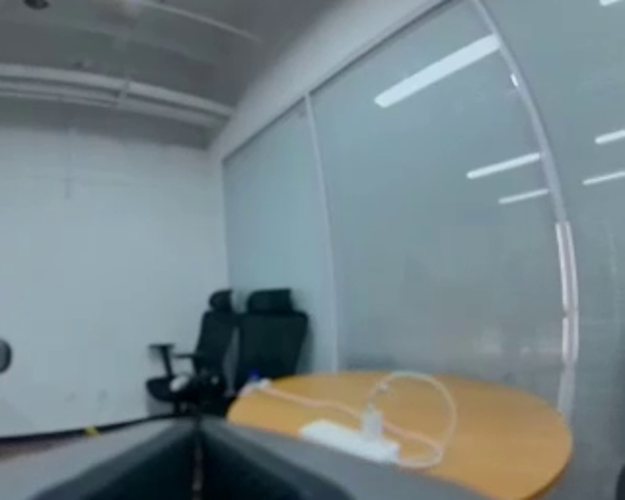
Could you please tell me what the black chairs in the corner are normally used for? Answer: Sitting on.
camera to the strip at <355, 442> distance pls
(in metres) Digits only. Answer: 0.59
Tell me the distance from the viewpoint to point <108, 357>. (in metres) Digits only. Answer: 1.73
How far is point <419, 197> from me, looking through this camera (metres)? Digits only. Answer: 1.36
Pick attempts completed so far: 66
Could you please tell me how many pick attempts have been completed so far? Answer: 66 pick attempts.
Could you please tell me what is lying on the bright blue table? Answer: The table is light wood-coloured, not blue; a white power strip and cable are on it.
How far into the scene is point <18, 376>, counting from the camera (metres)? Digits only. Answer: 1.21
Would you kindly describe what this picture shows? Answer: It shows an office-like room with a rounded wooden table holding a white power strip and cable, black chairs in the corner, a white wall and frosted glass panels with light reflections.
